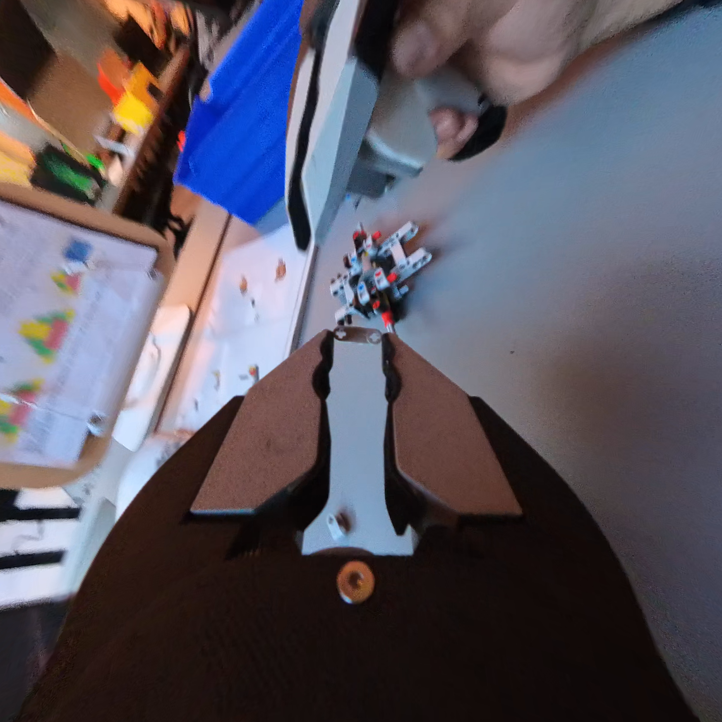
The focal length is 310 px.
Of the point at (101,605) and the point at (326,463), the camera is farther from the point at (326,463).
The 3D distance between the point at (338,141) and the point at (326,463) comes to 5 inches.
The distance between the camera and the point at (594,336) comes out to 6 inches.
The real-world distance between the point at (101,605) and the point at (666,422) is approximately 7 inches.
